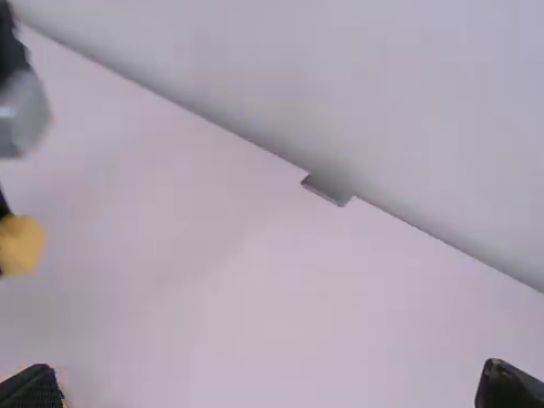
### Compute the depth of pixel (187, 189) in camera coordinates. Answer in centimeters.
53 cm

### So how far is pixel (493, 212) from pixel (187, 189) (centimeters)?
36 cm

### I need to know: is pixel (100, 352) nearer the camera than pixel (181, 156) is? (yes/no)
yes

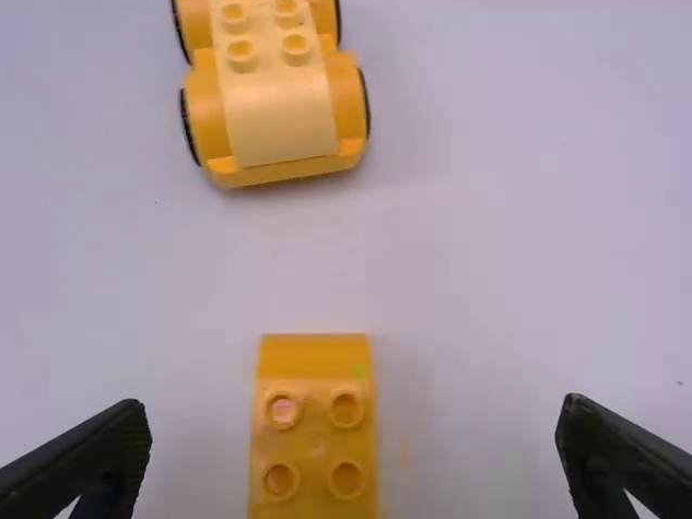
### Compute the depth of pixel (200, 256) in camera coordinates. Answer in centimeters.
14 cm

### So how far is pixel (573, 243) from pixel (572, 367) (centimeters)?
5 cm

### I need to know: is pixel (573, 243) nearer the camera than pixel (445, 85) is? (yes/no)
yes

